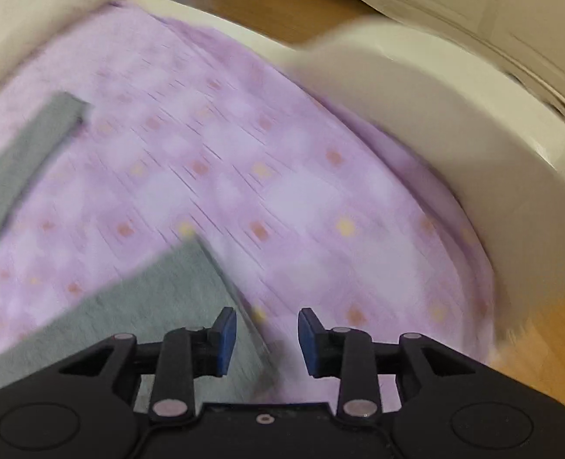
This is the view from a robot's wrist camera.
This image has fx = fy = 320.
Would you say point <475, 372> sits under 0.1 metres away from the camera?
yes

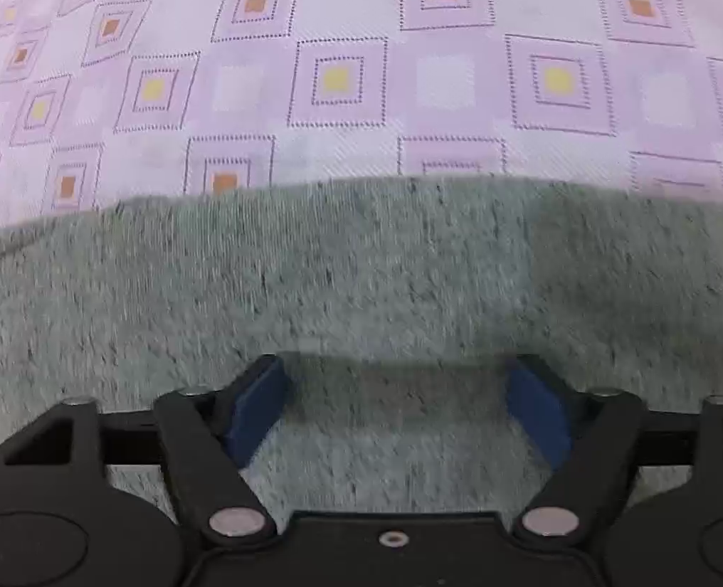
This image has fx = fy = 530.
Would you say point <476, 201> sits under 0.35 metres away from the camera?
yes

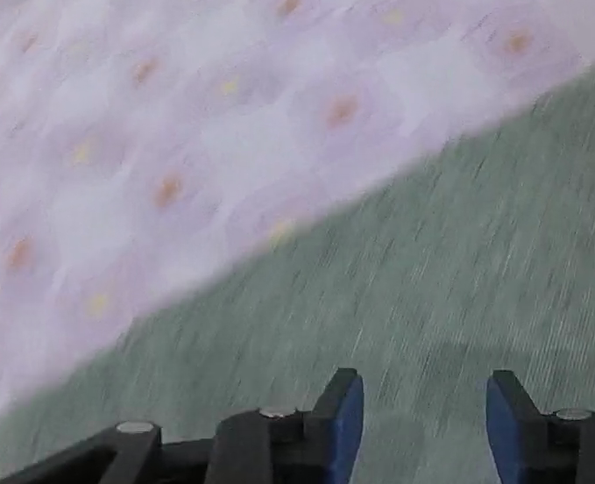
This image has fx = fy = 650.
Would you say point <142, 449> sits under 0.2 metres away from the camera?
yes

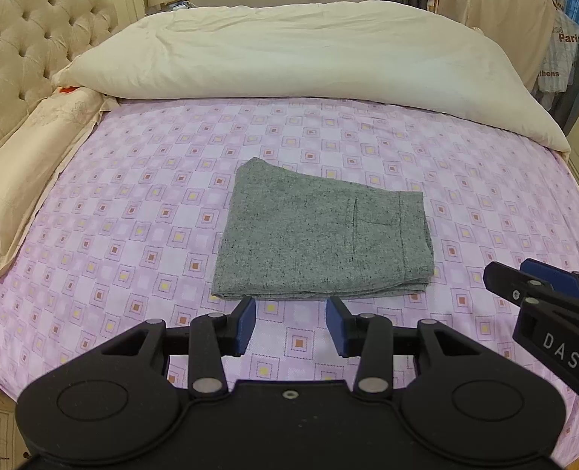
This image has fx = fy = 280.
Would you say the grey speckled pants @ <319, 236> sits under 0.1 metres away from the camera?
no

